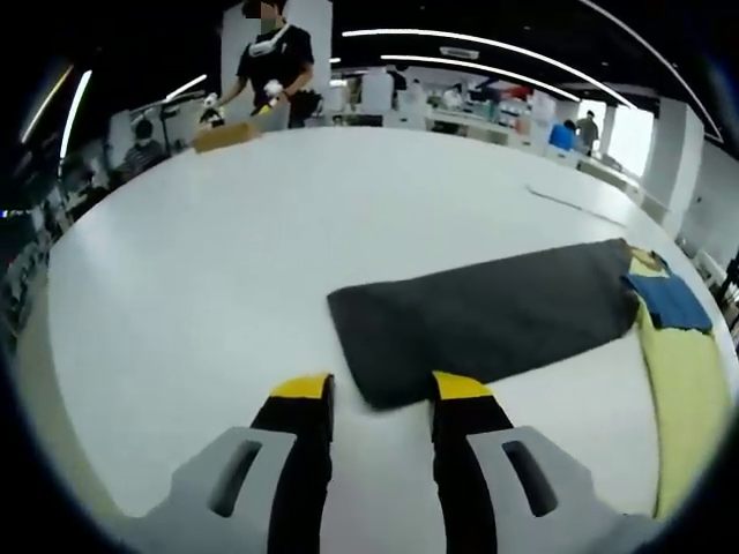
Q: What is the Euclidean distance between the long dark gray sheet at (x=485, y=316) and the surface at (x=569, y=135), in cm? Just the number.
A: 277.7
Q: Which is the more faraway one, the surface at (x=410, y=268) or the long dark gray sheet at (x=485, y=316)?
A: surface at (x=410, y=268)
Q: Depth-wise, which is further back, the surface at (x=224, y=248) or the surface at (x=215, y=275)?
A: surface at (x=224, y=248)
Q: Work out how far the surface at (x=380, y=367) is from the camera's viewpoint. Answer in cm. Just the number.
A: 12.9
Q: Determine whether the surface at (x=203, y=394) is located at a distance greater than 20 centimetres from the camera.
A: no
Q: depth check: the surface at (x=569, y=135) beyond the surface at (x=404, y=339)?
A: yes
